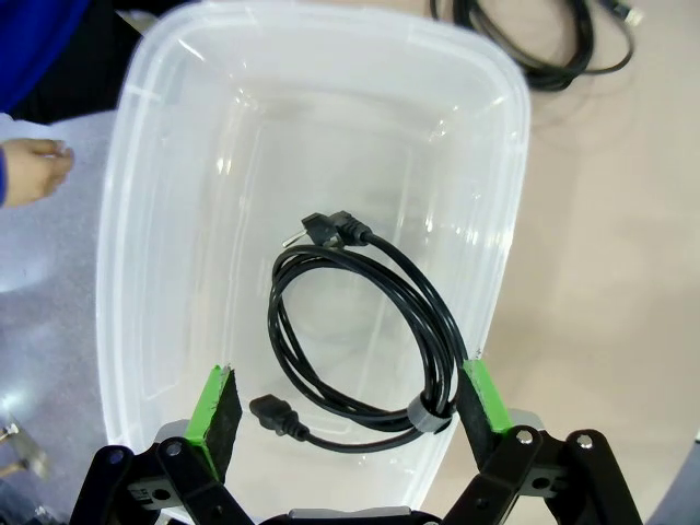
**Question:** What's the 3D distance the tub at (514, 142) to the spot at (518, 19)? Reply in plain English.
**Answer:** Around 0.170 meters.

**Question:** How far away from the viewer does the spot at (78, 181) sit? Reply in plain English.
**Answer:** Its depth is about 1.096 meters.

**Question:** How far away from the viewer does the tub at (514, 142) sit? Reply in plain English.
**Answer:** That's 0.170 meters.

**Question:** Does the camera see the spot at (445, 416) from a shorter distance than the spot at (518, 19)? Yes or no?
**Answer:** Yes

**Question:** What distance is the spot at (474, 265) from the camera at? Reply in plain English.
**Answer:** The spot at (474, 265) sits about 0.197 meters away.

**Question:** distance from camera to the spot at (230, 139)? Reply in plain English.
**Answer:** I'd estimate 0.274 meters.

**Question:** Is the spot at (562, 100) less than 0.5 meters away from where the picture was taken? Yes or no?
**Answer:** Yes

